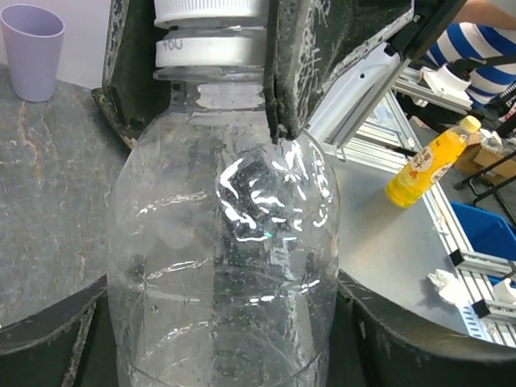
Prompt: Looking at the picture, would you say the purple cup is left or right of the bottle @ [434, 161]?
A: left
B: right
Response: A

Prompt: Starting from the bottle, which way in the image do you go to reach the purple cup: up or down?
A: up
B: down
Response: A

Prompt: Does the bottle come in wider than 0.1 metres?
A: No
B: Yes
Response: A

